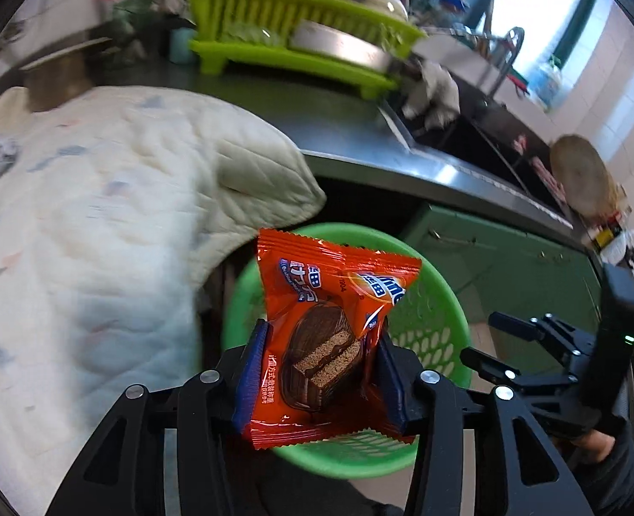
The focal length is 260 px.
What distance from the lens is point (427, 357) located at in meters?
0.31

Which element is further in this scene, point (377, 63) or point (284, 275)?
point (377, 63)

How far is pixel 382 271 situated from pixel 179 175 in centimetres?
18.1

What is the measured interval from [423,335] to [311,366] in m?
0.29

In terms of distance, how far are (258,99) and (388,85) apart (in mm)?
234

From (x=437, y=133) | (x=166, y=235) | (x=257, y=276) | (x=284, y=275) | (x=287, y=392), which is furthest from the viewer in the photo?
(x=437, y=133)

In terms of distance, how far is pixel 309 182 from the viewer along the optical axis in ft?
1.00

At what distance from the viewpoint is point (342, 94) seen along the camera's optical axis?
1.361ft

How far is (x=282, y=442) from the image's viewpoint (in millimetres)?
78

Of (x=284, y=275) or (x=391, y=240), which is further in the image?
(x=391, y=240)

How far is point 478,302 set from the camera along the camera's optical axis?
2.607 feet

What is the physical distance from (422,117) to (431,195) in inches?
7.19

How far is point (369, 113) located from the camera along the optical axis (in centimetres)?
39.5

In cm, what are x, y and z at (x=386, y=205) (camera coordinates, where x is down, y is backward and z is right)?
(-8.0, -38.5, 10.5)

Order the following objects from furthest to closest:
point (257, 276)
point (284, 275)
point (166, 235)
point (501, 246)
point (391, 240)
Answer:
point (501, 246), point (391, 240), point (257, 276), point (166, 235), point (284, 275)

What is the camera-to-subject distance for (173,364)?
15.0cm

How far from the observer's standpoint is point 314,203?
0.36 m

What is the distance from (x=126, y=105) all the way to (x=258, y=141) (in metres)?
0.20

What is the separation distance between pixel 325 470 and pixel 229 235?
32.4 centimetres

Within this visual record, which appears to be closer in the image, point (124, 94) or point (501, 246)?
point (124, 94)

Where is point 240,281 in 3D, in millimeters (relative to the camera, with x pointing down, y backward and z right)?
(21, -232, -70)

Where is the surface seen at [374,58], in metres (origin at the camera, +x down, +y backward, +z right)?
(-0.329, -0.334, 0.094)

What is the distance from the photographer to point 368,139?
1.094 ft
